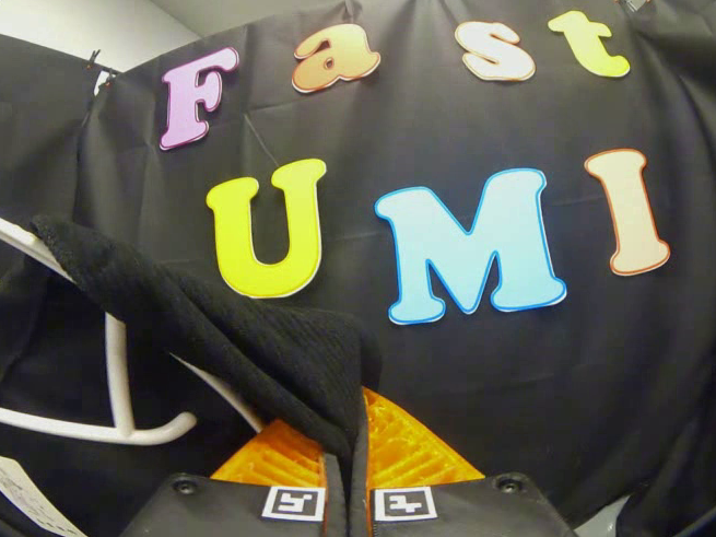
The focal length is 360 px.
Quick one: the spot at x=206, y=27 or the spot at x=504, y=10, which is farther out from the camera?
Depth comparison of the spot at x=504, y=10 and the spot at x=206, y=27: the farther is the spot at x=206, y=27.
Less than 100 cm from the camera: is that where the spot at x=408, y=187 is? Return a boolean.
True
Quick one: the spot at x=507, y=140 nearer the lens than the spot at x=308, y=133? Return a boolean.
True
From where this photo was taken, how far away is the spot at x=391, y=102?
The distance from the camera to the spot at x=391, y=102 is 68.1 cm.
